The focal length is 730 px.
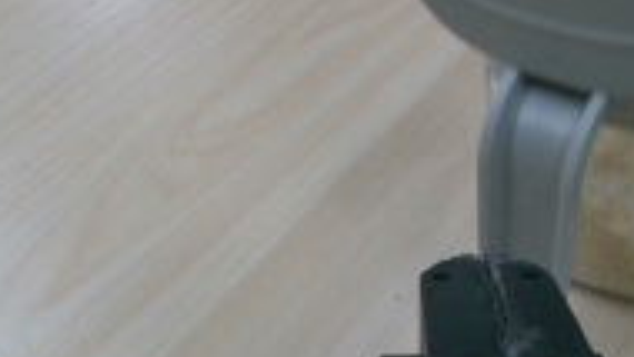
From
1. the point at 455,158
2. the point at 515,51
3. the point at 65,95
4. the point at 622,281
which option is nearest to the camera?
the point at 515,51

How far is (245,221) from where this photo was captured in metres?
0.262

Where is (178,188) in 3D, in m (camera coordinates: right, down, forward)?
(-0.050, 0.005, 0.281)

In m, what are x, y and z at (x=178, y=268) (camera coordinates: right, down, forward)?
(-0.046, 0.031, 0.253)

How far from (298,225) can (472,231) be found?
0.060m

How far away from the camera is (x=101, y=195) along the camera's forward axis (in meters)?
0.288

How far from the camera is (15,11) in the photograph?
401 mm

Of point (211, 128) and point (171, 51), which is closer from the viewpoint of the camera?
point (211, 128)

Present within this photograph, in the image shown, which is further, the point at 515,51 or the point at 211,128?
the point at 211,128

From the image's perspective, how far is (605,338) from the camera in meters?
0.198

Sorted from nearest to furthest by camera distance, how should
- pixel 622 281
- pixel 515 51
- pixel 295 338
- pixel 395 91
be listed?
pixel 515 51, pixel 622 281, pixel 295 338, pixel 395 91

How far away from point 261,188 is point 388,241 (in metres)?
0.056

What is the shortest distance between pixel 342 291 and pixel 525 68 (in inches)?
4.35

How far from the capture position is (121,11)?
1.252 ft

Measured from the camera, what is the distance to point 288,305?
0.232 metres

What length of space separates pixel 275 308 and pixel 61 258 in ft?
0.278

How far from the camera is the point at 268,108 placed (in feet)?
1.000

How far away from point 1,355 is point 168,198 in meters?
0.076

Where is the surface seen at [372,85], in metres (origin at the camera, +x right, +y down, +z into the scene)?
(0.023, -0.037, 0.302)

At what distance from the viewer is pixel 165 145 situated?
0.302 metres

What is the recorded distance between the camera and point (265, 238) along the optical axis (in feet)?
0.837

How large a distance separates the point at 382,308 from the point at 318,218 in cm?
4.6
